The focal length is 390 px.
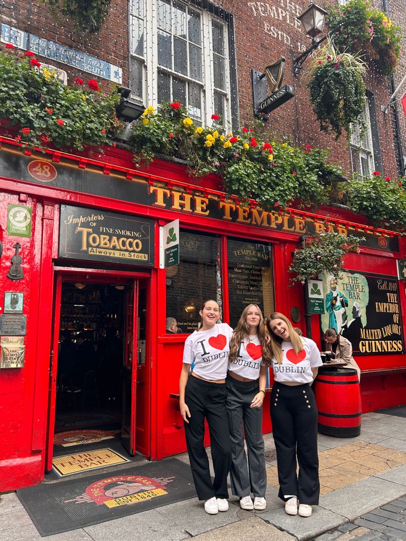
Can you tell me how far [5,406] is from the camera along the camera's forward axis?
4.40m

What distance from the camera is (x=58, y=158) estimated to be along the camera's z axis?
5.04 meters

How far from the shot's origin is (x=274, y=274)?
24.1 ft

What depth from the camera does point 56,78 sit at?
536 centimetres

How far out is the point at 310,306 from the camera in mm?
7367

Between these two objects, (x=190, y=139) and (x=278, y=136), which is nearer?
(x=190, y=139)

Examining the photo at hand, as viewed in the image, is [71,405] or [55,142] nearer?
[55,142]

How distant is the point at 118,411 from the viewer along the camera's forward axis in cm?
825

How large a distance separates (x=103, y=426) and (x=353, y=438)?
13.9 feet

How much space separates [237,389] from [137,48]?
627 centimetres

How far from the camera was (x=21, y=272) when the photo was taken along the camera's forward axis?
4664 mm

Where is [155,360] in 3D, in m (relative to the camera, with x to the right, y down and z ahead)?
(-0.67, 1.27, 5.58)

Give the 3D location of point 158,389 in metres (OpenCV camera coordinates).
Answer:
(-0.62, 1.66, 5.51)

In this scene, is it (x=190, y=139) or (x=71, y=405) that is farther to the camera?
(x=71, y=405)

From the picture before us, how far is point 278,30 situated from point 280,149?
13.3 feet

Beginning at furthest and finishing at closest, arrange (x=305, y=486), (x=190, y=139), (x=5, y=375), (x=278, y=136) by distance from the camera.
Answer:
(x=278, y=136)
(x=190, y=139)
(x=5, y=375)
(x=305, y=486)

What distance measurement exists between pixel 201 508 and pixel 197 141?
4.92 m

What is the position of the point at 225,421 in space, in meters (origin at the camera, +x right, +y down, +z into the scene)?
(0.21, 1.44, 3.75)

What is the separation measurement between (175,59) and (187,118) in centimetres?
240

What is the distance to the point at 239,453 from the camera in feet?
12.4

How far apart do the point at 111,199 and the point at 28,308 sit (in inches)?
71.8

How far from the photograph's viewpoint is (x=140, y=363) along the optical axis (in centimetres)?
579

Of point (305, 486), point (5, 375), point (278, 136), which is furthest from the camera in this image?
point (278, 136)
